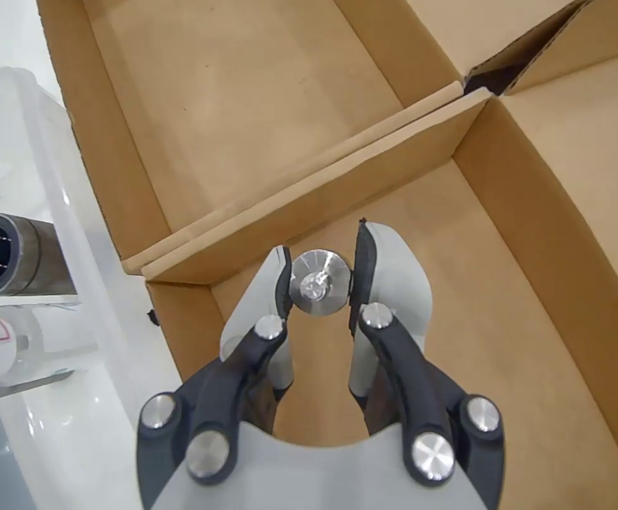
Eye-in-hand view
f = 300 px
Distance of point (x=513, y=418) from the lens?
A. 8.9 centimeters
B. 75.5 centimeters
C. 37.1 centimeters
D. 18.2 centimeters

D

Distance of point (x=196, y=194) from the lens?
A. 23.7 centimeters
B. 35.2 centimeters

A

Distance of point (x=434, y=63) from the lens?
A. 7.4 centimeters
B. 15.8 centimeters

B

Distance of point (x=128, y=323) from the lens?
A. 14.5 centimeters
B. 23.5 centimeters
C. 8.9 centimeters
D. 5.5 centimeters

A

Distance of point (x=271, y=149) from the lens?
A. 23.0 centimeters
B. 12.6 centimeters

A

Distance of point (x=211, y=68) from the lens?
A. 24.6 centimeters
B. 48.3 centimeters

A

